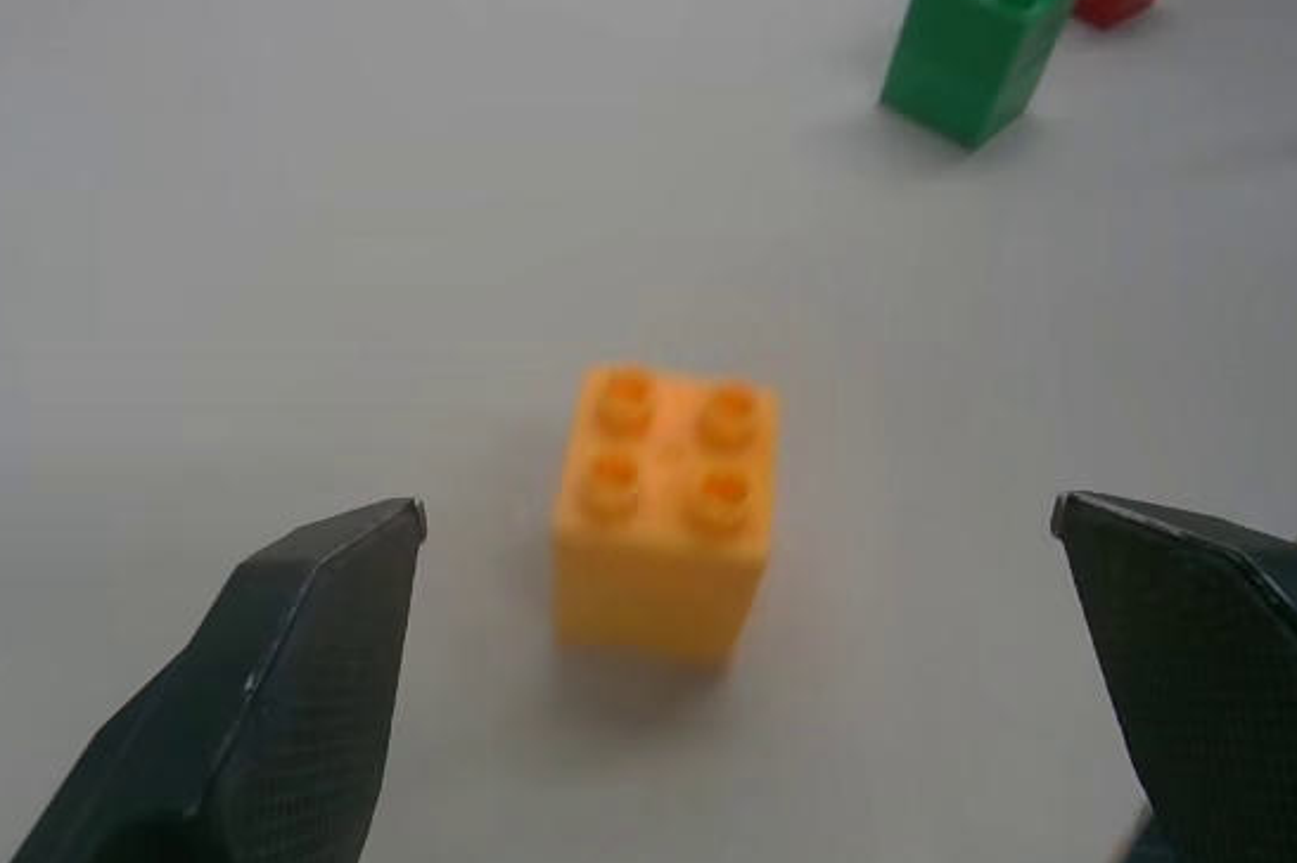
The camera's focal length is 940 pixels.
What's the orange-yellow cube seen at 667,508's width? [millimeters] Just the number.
30
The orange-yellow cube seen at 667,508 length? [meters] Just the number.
0.043
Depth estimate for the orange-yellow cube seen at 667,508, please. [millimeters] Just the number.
130
